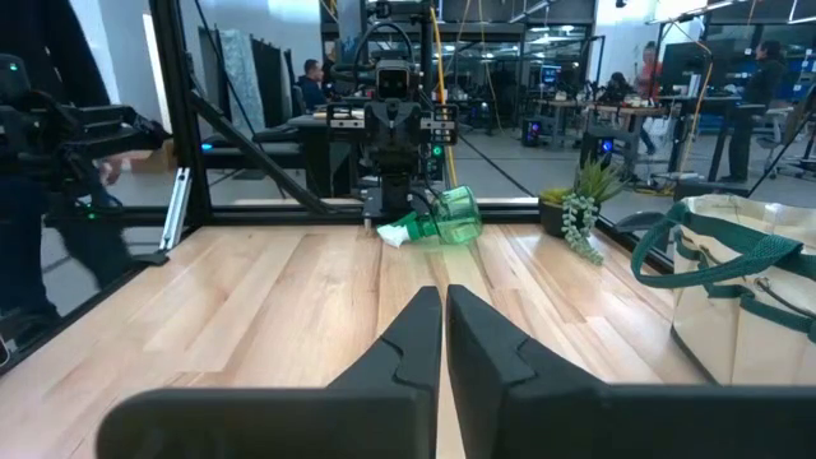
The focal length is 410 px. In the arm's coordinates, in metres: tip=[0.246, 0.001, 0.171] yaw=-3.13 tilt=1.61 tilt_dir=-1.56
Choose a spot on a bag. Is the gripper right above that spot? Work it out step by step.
Bag: pixel (741, 281)
Going straight down, the gripper lands: below the picture
Gap right in the picture ≈ 0.232 m
Gap up in the picture ≈ 0.170 m
Picture right, in the arm's axes = (cos(yaw), sin(yaw)) = (cos(-3.13), sin(-3.13)) = (-1.000, -0.012)
Picture up, in the arm's axes = (-sin(yaw), cos(yaw)) = (0.012, -1.000)
Move = gap right × picture right + gap up × picture up = 0.232 × (-1.000, -0.012) + 0.170 × (0.012, -1.000) = (-0.230, -0.173) m
Target = tip + move = (0.246, 0.001) + (-0.230, -0.173) = (0.016, -0.172) m
Length of the move = √((-0.230)² + (-0.173)²) = 0.288 m
Lined up (within 0.02 m)? 0.288 ≥ 0.02, so no
